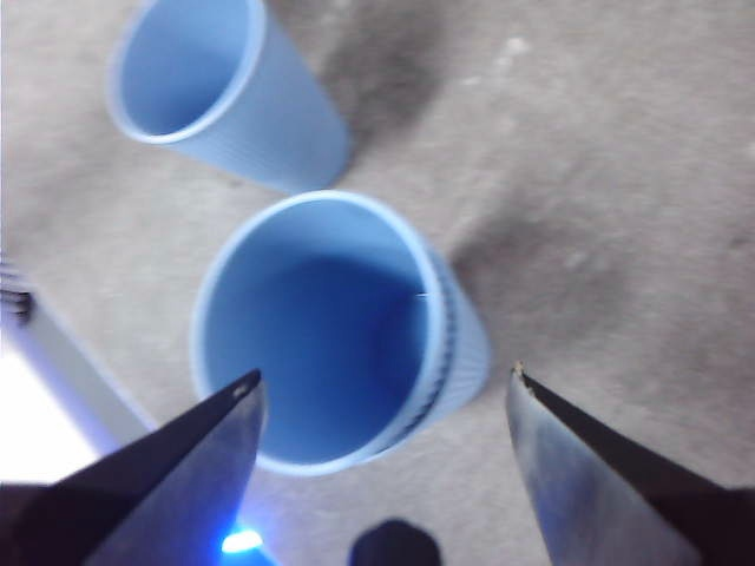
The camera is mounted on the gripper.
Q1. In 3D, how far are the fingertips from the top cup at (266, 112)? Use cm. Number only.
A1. 15.2

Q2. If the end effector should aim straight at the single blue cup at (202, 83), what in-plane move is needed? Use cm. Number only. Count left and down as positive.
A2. (9.7, -6.8)

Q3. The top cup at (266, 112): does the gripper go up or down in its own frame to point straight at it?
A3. up

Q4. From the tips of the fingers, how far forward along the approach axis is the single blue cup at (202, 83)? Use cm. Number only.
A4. 18.5

